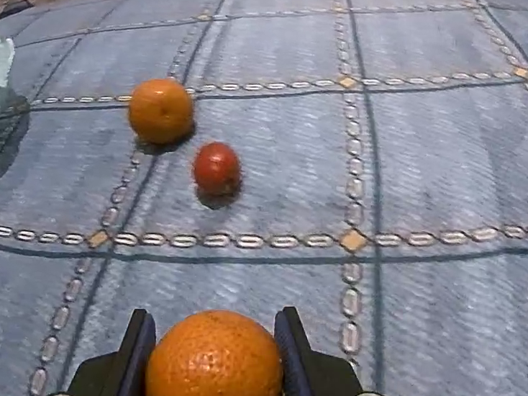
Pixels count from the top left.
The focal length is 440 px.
(1) What's the as-the-crow-flies distance from the red tomato at pixel (216, 163) to the oval orange fruit at pixel (216, 368)? I need it in mm.
Solution: The distance from the red tomato at pixel (216, 163) to the oval orange fruit at pixel (216, 368) is 136 mm.
(2) Could you tell me the width of the red tomato at pixel (216, 163)? I need it in mm.
Solution: To fit around the red tomato at pixel (216, 163), the fingers should spread 23 mm.
(3) Say which is more distant from the camera: the red tomato at pixel (216, 163) or the oval orange fruit at pixel (216, 368).
Solution: Of the red tomato at pixel (216, 163) and the oval orange fruit at pixel (216, 368), the camera is farther from the red tomato.
